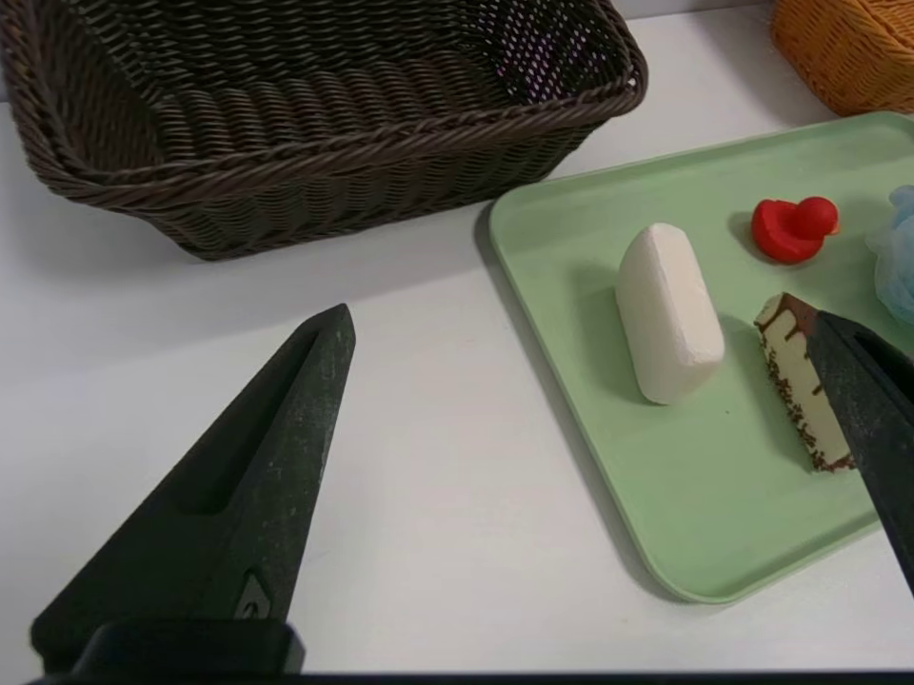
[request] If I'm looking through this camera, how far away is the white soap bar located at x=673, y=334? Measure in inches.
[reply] 12.0 inches
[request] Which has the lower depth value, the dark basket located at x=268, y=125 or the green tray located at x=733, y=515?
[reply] the green tray
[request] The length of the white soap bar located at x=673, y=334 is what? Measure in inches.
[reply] 3.6 inches
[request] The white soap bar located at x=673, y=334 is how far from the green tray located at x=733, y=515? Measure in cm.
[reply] 10.2 centimeters
